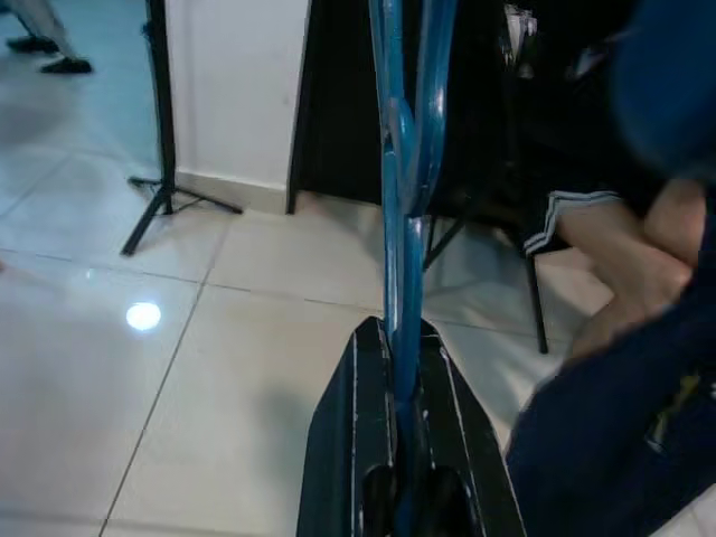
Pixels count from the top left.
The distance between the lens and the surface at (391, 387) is 77 mm.
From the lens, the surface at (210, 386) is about 943 mm away.
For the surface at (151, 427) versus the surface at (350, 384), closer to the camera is the surface at (350, 384).
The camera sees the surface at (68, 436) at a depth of 820 mm.
